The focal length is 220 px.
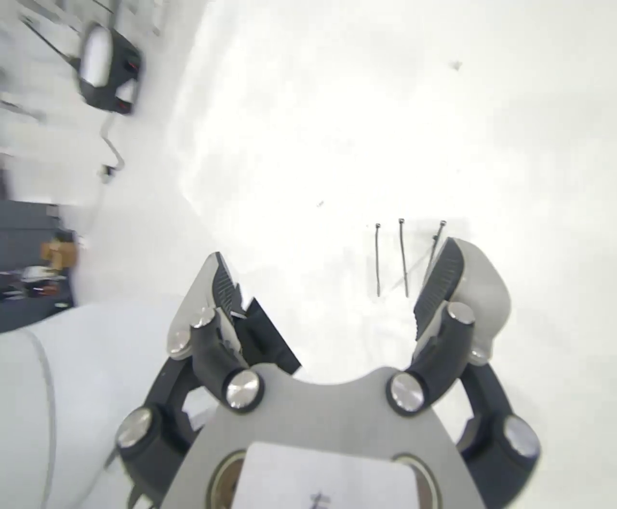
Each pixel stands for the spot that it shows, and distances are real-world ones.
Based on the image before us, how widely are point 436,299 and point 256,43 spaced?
479mm

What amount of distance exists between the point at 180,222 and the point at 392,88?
7.061ft

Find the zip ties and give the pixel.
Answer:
[405,256]

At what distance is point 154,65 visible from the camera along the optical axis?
6.609 ft

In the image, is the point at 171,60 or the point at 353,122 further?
the point at 171,60

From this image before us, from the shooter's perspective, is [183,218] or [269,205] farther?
[183,218]

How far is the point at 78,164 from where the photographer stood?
3.210 m

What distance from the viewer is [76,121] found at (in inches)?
126.78

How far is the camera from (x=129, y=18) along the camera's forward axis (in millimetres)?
2218

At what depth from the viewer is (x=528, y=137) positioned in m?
0.191

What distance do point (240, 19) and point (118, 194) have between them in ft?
10.488

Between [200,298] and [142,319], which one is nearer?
[200,298]

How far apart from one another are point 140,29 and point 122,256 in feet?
7.866

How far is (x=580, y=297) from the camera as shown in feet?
0.575

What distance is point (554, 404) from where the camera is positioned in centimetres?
18.3

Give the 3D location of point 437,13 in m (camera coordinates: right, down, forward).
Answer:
(0.115, -0.235, 0.224)

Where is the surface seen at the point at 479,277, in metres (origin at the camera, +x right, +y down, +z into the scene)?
(0.058, 0.015, 0.082)

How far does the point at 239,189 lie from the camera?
1.294 feet
